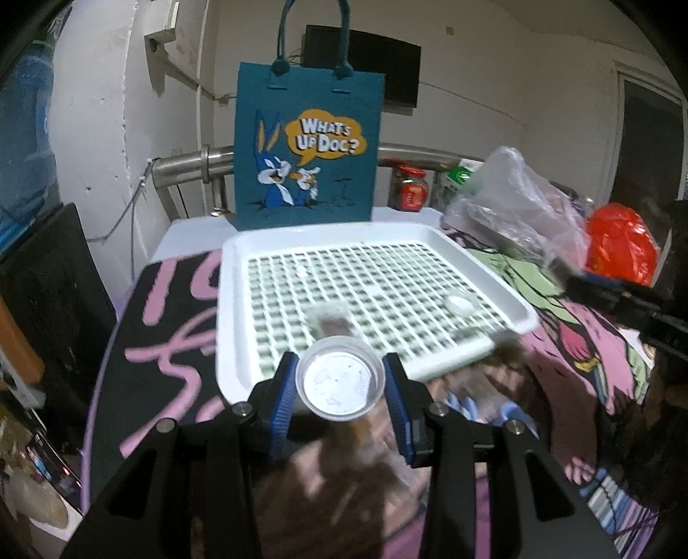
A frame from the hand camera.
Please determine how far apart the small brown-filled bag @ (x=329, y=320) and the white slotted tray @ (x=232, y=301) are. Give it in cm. 8.8 cm
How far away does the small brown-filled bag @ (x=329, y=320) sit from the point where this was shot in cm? 21.9 cm
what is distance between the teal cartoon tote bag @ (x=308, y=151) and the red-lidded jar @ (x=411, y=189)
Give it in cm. 25.2 cm
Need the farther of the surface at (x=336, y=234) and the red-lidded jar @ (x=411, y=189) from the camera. The red-lidded jar @ (x=411, y=189)
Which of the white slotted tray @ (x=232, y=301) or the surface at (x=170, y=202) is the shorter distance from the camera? The white slotted tray @ (x=232, y=301)
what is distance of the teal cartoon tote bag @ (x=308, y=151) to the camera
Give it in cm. 40.9 cm
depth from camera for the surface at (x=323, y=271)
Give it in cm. 31.5 cm
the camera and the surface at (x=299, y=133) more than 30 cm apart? Yes
